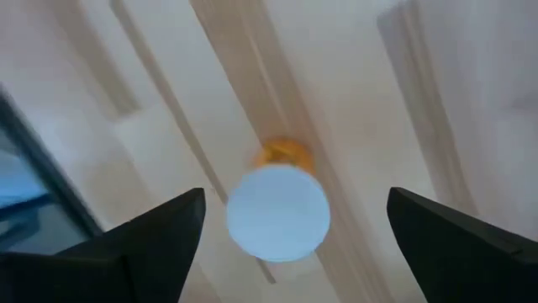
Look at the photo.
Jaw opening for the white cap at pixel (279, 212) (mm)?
About 45 millimeters.
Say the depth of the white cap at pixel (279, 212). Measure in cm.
About 12.1 centimeters.
